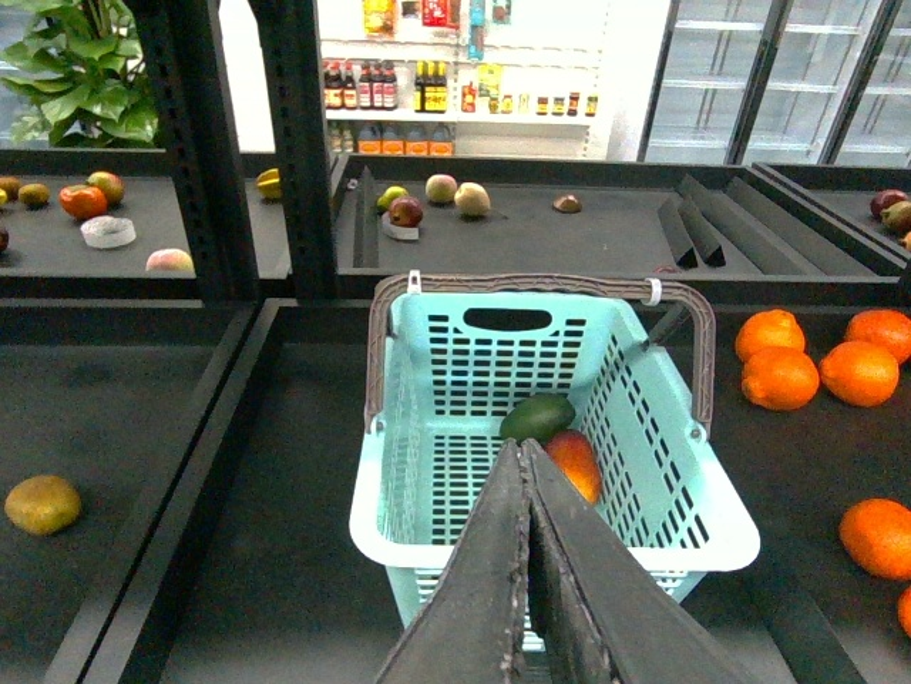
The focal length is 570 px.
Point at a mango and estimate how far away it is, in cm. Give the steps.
Pixel: (574, 463)
Edges: (557, 435), (601, 488)
Size in pixels = √((601 - 557)² + (488 - 435)²) = 69 px
True size ≈ 7.8 cm
Depth = focal length · true size / size in pixels = 570 · 7.8 / 69 = 64.4 cm
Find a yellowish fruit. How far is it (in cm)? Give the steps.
Pixel: (43, 503)
Edges: (30, 478), (56, 532)
Size in pixels = √((56 - 30)² + (532 - 478)²) = 60 px
True size ≈ 6.5 cm
Depth = focal length · true size / size in pixels = 570 · 6.5 / 60 = 61.8 cm
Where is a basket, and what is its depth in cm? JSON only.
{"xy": [429, 371], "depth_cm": 71.9}
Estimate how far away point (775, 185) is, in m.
1.520
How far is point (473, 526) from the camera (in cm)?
7.8
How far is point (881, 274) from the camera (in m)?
1.147
